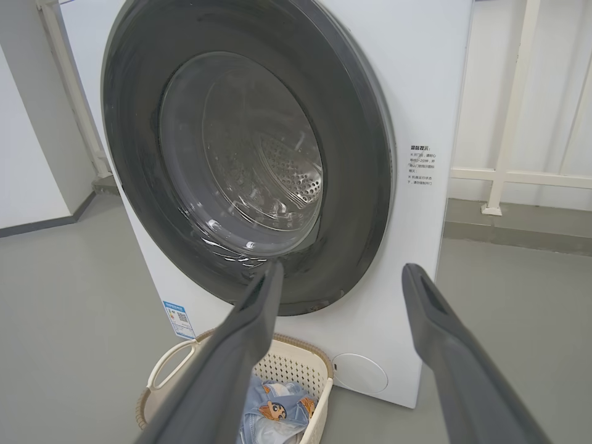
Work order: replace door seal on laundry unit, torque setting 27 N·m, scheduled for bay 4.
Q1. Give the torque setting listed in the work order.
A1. The torque setting listed is 27 N·m.

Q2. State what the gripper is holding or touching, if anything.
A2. Nothing; its jaws are open and empty.

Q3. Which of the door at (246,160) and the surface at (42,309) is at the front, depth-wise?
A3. door at (246,160)

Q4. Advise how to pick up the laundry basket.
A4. Lift it by its handles, keeping it level.

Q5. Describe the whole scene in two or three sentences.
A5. A white front-loading washing machine with a large dark round door stands on a grey floor. In front of it is a cream-coloured plastic basket with light blue fabric inside, and two dark gripper fingers reach in from the bottom of the view. White walls and pale railings or pipes are visible in the background.

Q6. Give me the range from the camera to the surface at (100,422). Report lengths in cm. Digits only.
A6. 59.5

